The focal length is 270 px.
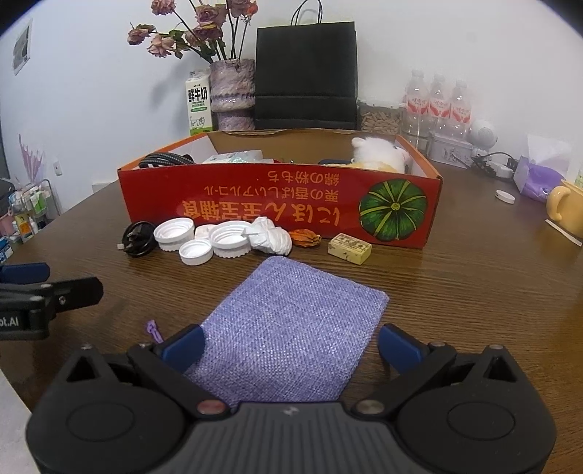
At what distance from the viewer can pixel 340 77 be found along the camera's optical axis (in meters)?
0.511

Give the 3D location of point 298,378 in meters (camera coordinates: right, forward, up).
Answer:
(0.003, 0.132, -0.060)

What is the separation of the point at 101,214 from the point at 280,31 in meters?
0.572

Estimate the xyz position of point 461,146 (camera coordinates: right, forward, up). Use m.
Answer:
(0.395, 0.503, 0.273)

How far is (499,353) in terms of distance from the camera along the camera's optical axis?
0.071 meters

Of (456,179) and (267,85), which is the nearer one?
(456,179)

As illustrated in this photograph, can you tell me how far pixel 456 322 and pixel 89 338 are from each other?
0.263 metres

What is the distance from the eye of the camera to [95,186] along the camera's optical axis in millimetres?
1054

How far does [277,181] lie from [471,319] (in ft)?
0.619

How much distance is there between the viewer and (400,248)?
0.775 feet

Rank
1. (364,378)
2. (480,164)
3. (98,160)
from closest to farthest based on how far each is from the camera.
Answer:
(364,378) → (480,164) → (98,160)

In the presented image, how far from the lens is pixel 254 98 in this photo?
2.047 feet

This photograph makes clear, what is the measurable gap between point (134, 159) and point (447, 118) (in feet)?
3.653

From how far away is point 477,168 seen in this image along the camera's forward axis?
53.6cm

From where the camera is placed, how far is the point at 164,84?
2.337 ft

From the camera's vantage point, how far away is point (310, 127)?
601 millimetres

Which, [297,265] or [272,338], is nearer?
[272,338]

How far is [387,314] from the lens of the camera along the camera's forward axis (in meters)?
0.173

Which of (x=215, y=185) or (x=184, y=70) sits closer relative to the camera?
(x=215, y=185)

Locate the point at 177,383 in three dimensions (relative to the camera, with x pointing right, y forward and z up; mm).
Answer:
(-32, 65, -33)

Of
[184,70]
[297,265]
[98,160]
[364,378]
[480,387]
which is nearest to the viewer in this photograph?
[480,387]

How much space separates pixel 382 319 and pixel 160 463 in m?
0.157

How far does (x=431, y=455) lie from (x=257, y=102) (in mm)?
725
